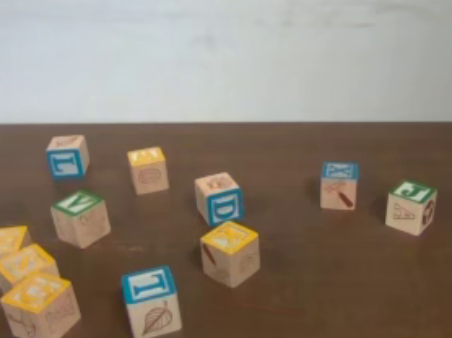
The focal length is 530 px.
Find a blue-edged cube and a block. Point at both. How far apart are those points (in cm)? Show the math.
Blue-edged cube: at (67, 147), depth ≈ 49.7 cm
Block: at (39, 303), depth ≈ 31.4 cm
Difference across the image ≈ 12.1 cm
Depth difference = 49.7 − 31.4 = 18.3 cm
Straight-line distance = √(difference across the image² + depth difference²) = √(12.1² + 18.3²) = 21.9 cm
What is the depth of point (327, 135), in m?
0.595
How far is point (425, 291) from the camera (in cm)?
36.8
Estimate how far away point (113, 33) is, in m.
0.576
